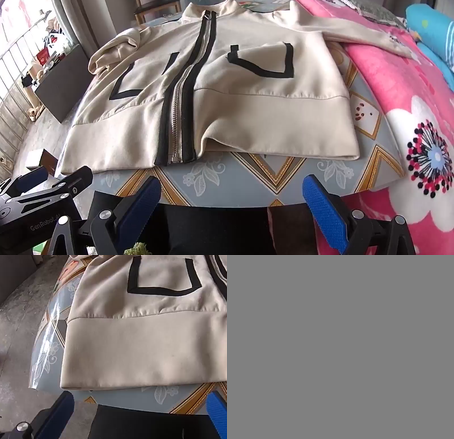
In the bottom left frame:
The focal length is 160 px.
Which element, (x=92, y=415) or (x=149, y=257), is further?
(x=92, y=415)

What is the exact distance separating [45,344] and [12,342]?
0.855m

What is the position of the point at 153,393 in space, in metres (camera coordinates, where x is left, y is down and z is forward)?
(-0.044, 0.051, 0.171)

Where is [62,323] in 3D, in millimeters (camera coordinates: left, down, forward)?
(77, -35, 238)

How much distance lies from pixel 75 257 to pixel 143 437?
0.378 metres

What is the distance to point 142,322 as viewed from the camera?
0.650 ft

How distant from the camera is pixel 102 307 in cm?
21.6

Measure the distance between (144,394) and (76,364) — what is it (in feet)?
0.272

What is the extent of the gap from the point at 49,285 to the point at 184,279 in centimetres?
111.7

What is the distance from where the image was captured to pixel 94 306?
218 mm

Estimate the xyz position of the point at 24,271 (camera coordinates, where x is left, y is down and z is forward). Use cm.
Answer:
(81.8, -66.2, 118.5)

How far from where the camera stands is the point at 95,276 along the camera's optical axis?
261 millimetres

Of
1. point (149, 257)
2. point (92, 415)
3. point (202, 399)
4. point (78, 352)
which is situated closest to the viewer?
point (202, 399)

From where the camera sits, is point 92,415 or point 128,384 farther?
point 92,415

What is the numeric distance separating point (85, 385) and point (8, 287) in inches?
55.53

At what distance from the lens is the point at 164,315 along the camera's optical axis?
191 millimetres

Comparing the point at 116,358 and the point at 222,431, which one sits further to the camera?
the point at 116,358

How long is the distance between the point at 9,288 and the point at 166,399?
1.486 meters

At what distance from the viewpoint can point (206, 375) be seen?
0.514ft

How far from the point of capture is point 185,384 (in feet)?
0.529

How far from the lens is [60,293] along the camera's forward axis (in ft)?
0.937

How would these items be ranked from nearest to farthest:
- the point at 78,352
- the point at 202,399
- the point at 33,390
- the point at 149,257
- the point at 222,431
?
the point at 222,431 < the point at 202,399 < the point at 78,352 < the point at 149,257 < the point at 33,390

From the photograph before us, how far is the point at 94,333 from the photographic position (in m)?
0.201
